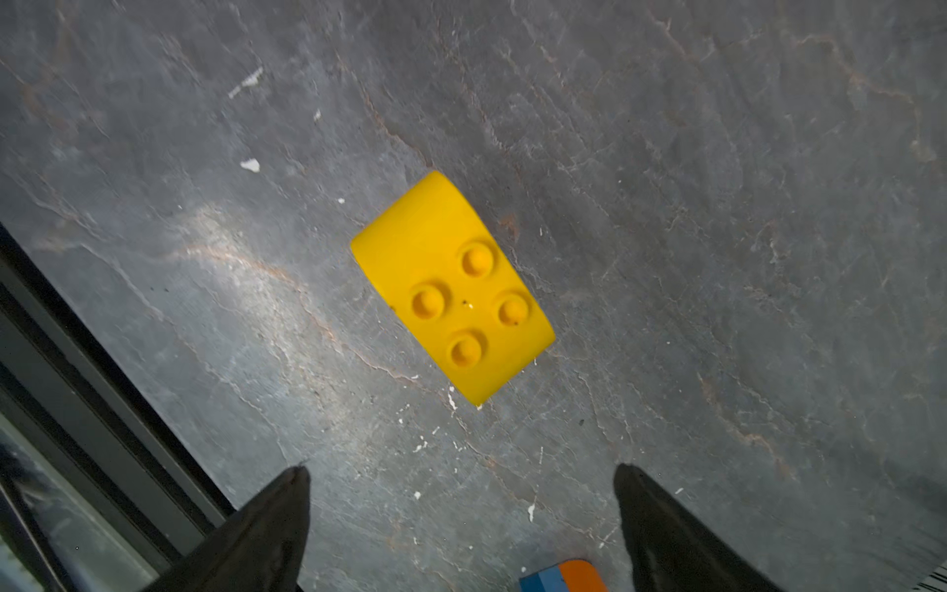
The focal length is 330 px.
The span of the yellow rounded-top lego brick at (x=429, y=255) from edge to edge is 0.031 metres.
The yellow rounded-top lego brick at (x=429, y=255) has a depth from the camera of 0.087 metres.
